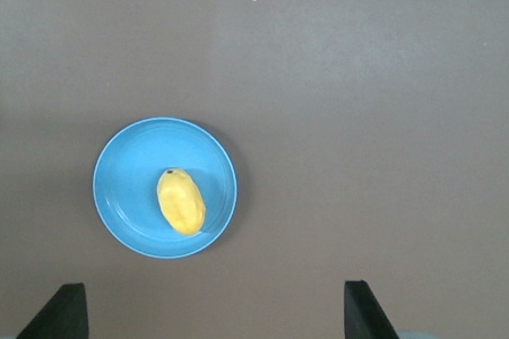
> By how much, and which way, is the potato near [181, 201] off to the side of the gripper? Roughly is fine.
Left by 7 cm.
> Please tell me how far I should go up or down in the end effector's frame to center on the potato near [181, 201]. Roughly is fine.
Down by 8 cm.
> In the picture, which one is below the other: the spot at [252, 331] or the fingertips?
The spot at [252, 331].
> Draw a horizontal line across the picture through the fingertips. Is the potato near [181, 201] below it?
No.
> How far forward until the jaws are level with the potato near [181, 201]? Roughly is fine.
Roughly 39 cm.
